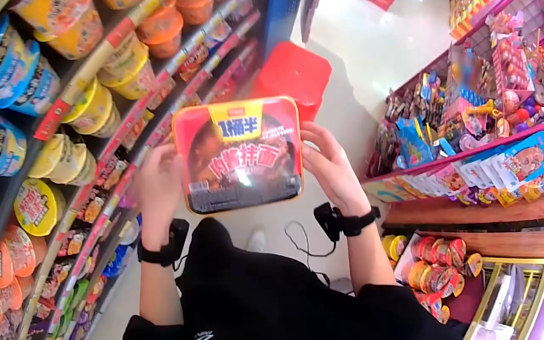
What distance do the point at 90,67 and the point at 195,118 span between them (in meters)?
0.27

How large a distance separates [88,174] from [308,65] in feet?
3.11

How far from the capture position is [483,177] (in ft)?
2.00

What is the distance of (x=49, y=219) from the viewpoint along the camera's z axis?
0.46m

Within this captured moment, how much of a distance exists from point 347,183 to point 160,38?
58.3 centimetres

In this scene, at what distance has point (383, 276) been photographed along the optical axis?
0.39 m

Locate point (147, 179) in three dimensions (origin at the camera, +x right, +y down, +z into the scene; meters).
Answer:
(-0.175, 0.015, 0.336)

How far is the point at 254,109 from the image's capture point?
392mm

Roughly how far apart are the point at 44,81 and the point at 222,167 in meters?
0.36

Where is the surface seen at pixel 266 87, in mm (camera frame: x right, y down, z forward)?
(-20, -334, 1024)

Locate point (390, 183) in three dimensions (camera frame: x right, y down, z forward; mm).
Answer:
(576, 73, 1175)

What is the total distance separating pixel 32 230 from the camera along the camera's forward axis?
1.422 feet

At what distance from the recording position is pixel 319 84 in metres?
1.12

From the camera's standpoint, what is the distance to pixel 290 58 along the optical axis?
3.442 ft

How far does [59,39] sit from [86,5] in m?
0.07

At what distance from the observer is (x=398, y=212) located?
1.43 meters

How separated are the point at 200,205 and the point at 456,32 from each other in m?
2.70

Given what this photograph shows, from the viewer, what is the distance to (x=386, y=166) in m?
1.34
